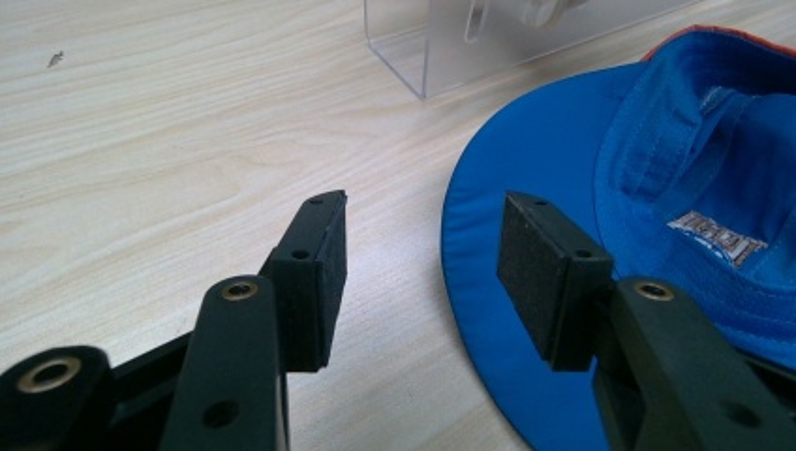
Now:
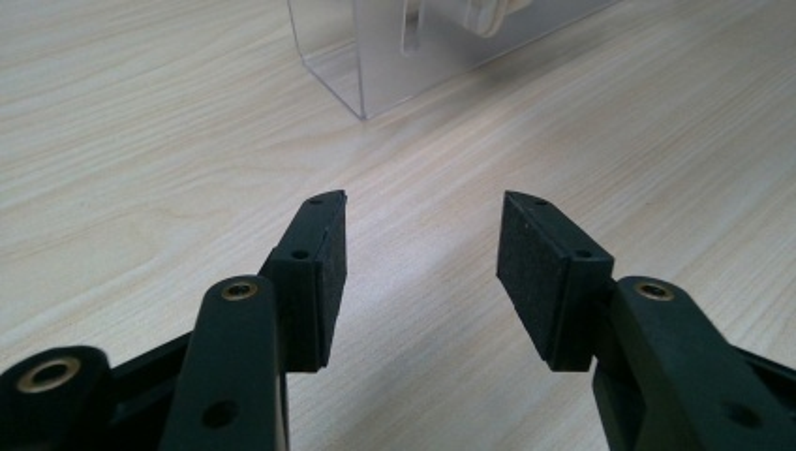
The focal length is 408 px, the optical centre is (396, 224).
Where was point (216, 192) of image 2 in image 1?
[290, 147]
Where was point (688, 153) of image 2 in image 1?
hidden
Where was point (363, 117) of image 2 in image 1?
[422, 95]
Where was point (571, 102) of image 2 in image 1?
hidden
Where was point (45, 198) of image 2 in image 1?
[144, 138]
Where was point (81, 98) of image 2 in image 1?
[173, 59]
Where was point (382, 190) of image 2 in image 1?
[437, 159]
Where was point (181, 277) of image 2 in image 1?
[259, 212]
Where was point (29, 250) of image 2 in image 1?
[131, 179]
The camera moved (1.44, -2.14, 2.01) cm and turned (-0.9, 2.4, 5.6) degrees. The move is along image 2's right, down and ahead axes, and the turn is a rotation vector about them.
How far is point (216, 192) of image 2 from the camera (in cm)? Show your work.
Match in image 1: (290, 147)
Lens distortion: small
With the camera's turn undone = (290, 147) rotated by (0.9, -2.4, -5.6) degrees = (264, 151)
Disparity in x = 264 − 216 = 48 px
Pixels from centre = 264 − 396 = -132 px
Depth = (focal length × move right − pixels from centre × move ahead) / disparity = (408 × 1.44 − (-132) × 2.01) / 48 = (587.52 − (-265.32)) / 48 = 852.84 / 48 = 17.8 cm
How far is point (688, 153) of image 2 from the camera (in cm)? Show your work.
Match in image 1: hidden, so can't triangulate
Depth by eye ≈ 19.3 cm
